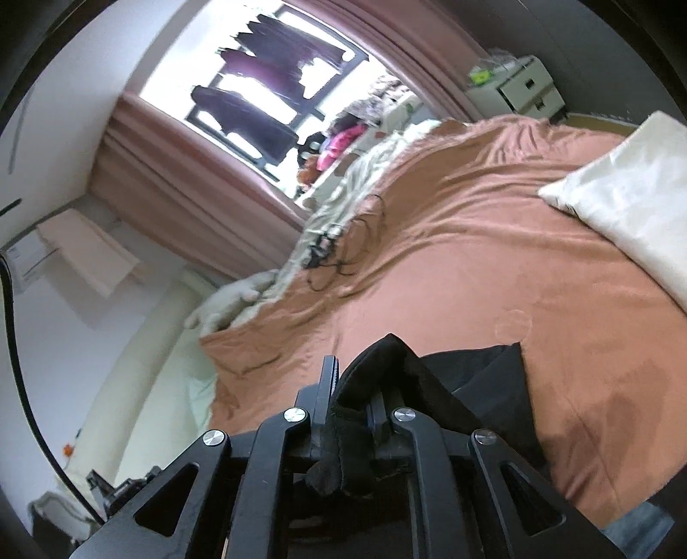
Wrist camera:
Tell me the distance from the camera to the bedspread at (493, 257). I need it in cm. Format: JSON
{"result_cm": 39.7}
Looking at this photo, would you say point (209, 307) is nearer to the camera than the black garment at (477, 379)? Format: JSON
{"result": false}
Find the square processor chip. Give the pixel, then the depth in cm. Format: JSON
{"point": null, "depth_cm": null}
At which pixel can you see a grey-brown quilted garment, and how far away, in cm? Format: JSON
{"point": null, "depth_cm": null}
